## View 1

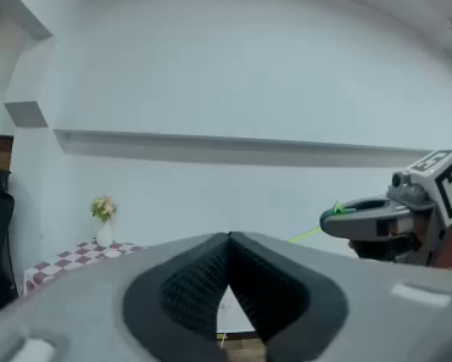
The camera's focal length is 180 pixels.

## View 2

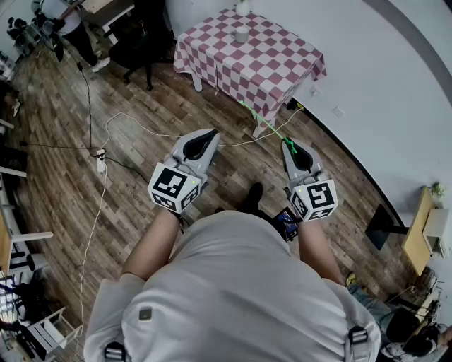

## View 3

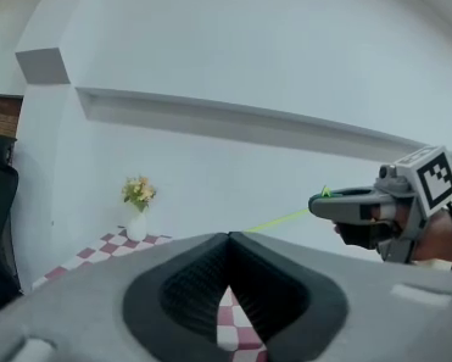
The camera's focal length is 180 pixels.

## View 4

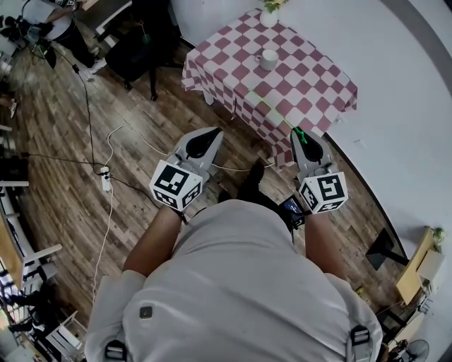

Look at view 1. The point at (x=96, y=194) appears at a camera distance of 45.7 inches.
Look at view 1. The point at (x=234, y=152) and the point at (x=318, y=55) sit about 38.6 inches from each other.
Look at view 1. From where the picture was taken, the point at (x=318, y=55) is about 42.6 inches away.
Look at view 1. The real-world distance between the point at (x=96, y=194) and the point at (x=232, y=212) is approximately 37.4 inches.
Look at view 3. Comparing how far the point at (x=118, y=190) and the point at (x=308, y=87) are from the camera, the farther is the point at (x=118, y=190).
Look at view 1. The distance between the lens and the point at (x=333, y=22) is 43.1 inches.
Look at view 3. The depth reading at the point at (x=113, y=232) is 35.6 inches.
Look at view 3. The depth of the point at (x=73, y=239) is 37.5 inches.
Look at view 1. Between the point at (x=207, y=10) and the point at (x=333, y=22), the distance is 43.6 inches.
